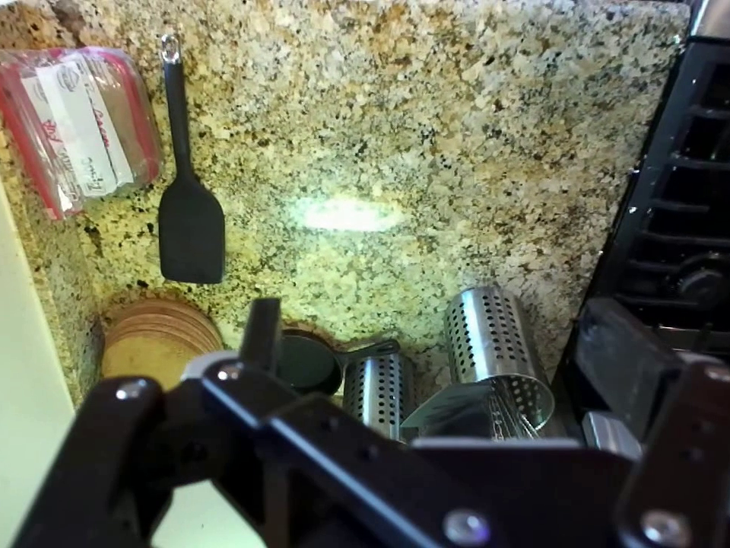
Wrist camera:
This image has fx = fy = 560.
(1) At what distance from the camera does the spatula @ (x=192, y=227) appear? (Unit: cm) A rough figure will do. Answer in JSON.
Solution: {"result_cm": 77}
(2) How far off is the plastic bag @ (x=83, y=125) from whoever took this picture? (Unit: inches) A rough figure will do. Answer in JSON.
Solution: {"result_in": 25}
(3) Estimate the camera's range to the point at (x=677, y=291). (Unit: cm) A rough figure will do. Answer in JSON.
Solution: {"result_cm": 82}
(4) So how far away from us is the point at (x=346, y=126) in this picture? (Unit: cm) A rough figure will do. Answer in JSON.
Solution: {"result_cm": 69}
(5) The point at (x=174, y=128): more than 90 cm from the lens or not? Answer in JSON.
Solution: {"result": false}
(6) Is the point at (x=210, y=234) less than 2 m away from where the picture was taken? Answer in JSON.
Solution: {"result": true}
